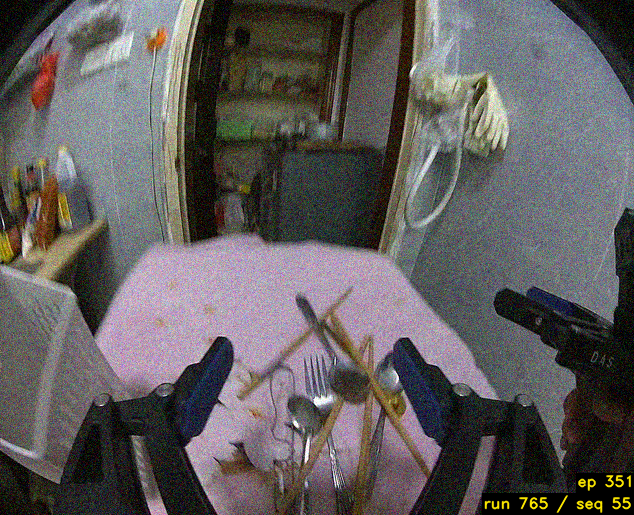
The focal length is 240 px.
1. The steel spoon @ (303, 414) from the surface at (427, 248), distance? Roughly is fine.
A straight line from the steel spoon @ (303, 414) to the surface at (427, 248) would be 78 centimetres long.
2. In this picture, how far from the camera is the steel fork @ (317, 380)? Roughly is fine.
From the viewpoint of this photo, the steel fork @ (317, 380) is 23 centimetres away.
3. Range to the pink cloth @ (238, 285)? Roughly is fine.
Seen from the camera, the pink cloth @ (238, 285) lies at a depth of 33 centimetres.
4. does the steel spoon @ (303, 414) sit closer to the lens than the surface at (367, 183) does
Yes
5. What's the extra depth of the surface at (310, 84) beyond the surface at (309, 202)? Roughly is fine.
The offset in depth of the surface at (310, 84) relative to the surface at (309, 202) is 42 centimetres.
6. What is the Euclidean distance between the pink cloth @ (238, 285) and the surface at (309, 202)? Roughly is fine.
The straight-line distance between the pink cloth @ (238, 285) and the surface at (309, 202) is 80 centimetres.
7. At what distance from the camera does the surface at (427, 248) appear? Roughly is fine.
Looking through the camera, the surface at (427, 248) is about 81 centimetres away.
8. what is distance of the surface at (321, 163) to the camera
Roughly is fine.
From the viewpoint of this photo, the surface at (321, 163) is 97 centimetres away.
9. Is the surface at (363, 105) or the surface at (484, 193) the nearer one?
Looking at the surface at (363, 105) and the surface at (484, 193), the camera sits closer to the surface at (484, 193).
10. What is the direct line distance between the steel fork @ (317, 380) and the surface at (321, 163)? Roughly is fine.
From the steel fork @ (317, 380) to the surface at (321, 163) it is 94 centimetres.
